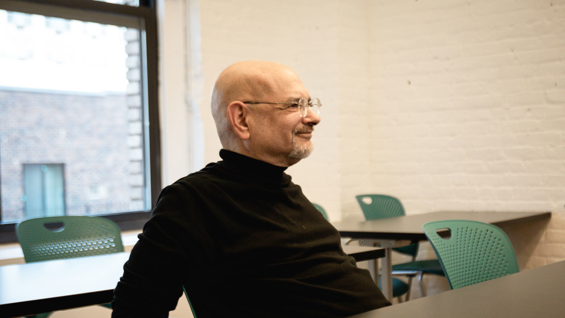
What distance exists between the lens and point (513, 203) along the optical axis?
3570mm

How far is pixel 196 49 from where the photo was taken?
3.49m

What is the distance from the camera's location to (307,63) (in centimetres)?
390

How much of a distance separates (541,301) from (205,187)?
29.4 inches

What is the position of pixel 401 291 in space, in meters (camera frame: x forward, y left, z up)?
(2.70, -0.62, -0.69)

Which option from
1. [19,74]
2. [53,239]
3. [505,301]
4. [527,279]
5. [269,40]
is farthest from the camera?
[269,40]

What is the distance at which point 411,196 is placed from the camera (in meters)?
4.01

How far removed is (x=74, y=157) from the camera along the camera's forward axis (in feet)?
10.5

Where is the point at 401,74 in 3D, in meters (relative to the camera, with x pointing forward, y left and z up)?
(4.04, -0.93, 0.66)

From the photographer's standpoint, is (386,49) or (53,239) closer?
(53,239)

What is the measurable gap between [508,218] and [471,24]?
1479 millimetres

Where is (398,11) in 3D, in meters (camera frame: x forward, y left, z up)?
(4.06, -0.91, 1.16)

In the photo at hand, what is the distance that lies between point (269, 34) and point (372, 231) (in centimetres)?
185

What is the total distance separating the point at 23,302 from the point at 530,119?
3.30 metres

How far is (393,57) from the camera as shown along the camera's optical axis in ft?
13.4

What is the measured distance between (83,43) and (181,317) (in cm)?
183

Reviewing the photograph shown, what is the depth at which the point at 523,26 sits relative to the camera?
3545 millimetres

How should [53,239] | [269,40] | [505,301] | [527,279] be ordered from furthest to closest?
[269,40], [53,239], [527,279], [505,301]

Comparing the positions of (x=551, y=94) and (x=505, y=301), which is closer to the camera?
(x=505, y=301)

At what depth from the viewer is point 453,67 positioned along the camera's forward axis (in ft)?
12.5

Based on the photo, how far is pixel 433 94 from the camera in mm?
3885

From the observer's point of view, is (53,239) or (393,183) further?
(393,183)

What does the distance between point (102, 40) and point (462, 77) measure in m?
2.52
